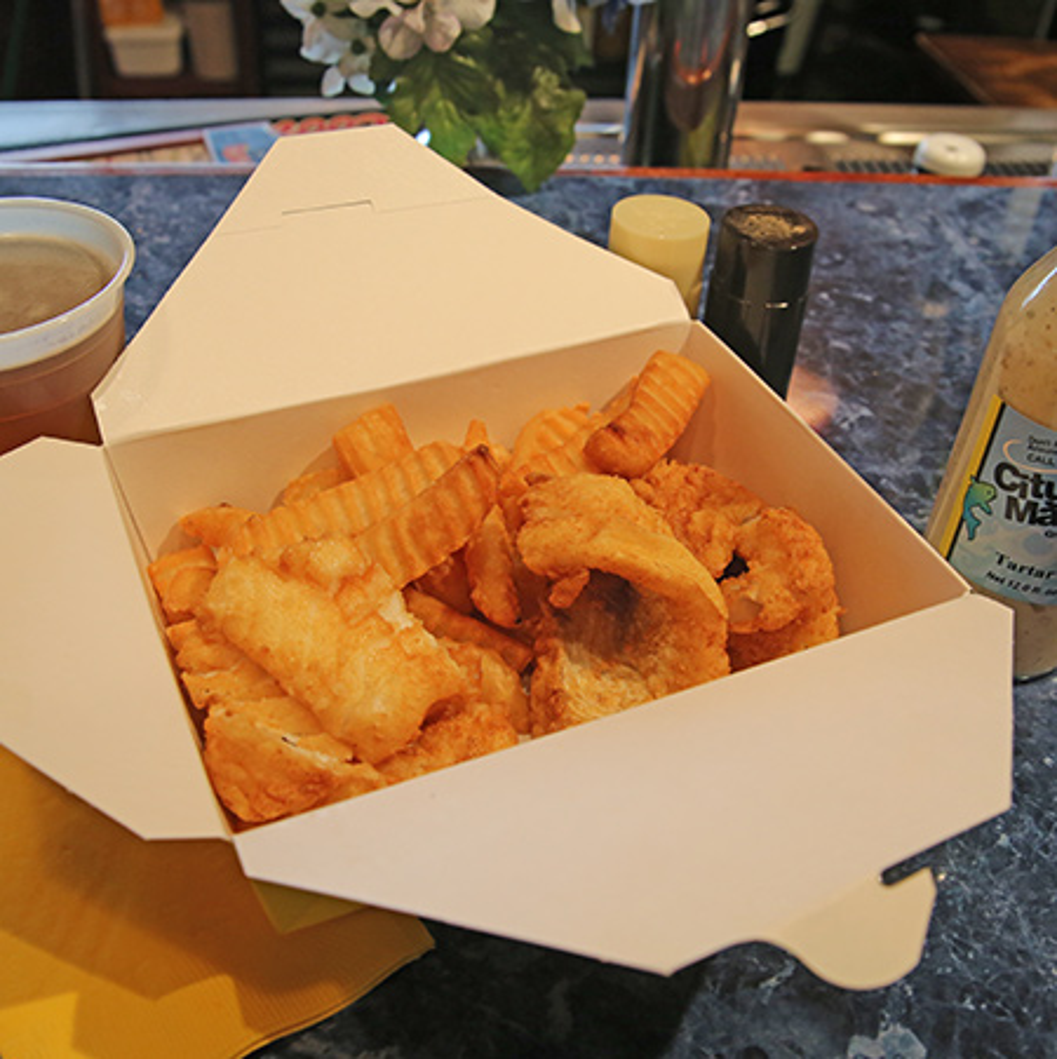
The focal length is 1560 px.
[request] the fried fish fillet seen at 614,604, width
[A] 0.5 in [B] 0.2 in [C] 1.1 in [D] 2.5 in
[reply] [D]
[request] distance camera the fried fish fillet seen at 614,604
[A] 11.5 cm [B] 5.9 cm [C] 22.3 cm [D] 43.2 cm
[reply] [D]
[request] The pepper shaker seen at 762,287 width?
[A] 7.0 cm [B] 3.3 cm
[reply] [B]
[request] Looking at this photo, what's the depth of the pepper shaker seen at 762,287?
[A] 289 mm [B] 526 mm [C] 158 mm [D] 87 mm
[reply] [B]
